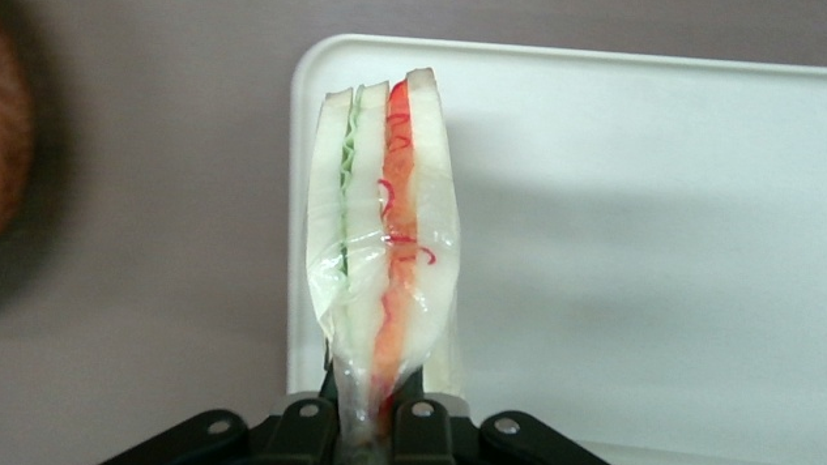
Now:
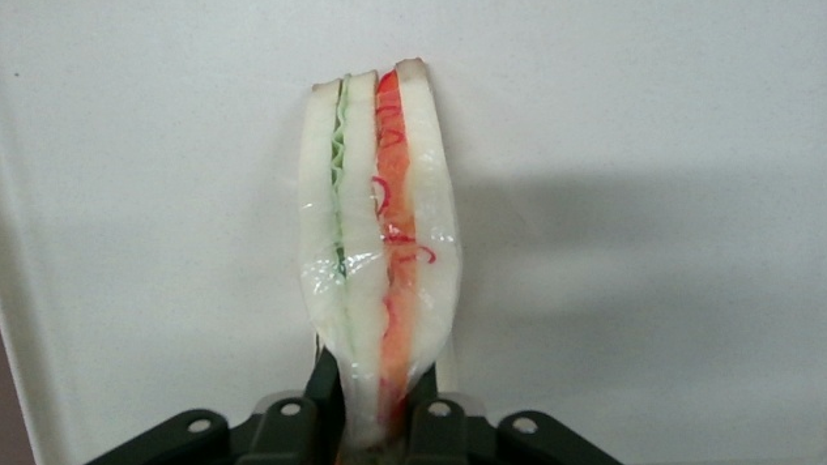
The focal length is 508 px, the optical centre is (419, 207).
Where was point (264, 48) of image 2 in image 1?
[519, 132]
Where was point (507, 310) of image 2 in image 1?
[642, 334]
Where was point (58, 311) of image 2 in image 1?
hidden
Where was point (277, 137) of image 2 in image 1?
[512, 192]
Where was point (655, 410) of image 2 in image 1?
[728, 420]
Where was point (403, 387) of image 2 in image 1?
moved
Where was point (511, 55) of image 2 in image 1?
[687, 167]
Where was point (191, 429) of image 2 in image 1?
on the gripper
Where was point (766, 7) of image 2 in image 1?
out of view
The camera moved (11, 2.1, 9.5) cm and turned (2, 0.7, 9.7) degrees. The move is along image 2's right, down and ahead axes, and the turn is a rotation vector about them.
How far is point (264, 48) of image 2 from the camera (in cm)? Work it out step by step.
In image 1: (519, 132)
Lens distortion: small
Without the rotation = (519, 132) rotated by (-2, -0.7, -9.7) degrees = (500, 135)
Disparity in x = 500 - 264 = 236 px
Pixels from centre = 500 - 419 = 81 px
Depth = (focal length * move right - pixels from centre * move ahead) / disparity = (508 * 11 - 81 * 9.5) / 236 = (5588 - 769.5) / 236 = 4818.5 / 236 = 20.4 cm
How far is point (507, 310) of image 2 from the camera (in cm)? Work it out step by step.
In image 1: (642, 334)
Lens distortion: small
Without the rotation = (642, 334) rotated by (-2, -0.7, -9.7) degrees = (656, 313)
Disparity in x = 656 - 507 = 149 px
Pixels from centre = 656 - 419 = 237 px
Depth = (focal length * move right - pixels from centre * move ahead) / disparity = (508 * 11 - 237 * 9.5) / 149 = (5588 - 2251.5) / 149 = 3336.5 / 149 = 22.4 cm
